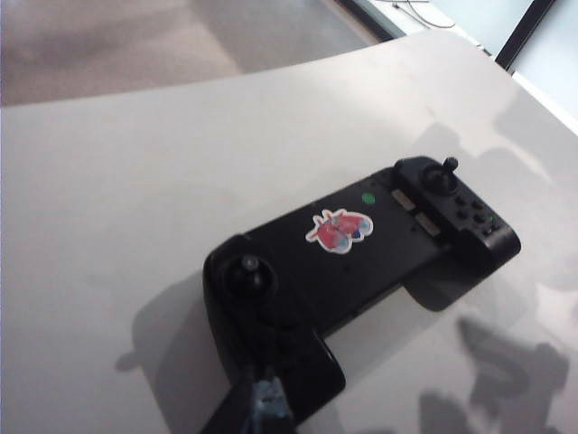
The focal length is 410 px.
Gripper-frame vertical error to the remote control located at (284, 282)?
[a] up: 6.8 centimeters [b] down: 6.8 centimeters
b
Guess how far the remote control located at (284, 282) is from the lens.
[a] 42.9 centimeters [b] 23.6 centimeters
b
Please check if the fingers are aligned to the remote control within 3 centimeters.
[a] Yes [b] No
b
